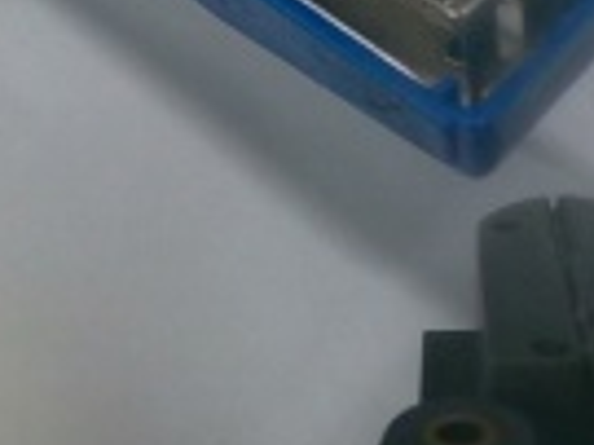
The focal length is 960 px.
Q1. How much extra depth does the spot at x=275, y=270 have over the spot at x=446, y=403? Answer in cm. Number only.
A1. 4.5

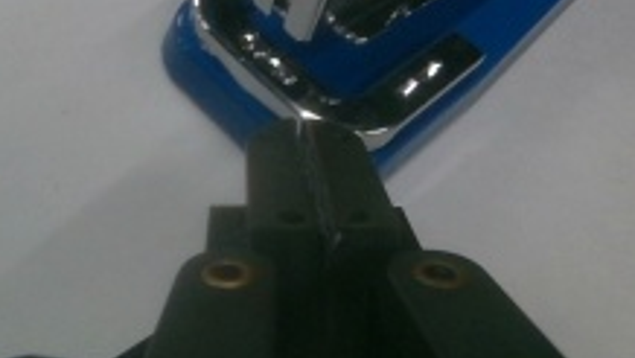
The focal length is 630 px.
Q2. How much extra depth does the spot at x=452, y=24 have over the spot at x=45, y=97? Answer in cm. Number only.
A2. 2.8

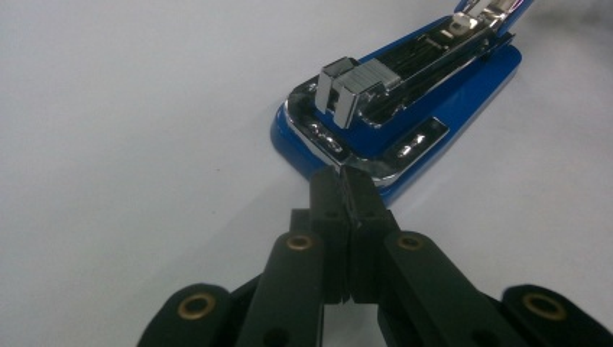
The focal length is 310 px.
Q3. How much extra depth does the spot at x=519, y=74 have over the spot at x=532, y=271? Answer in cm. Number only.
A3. 5.9

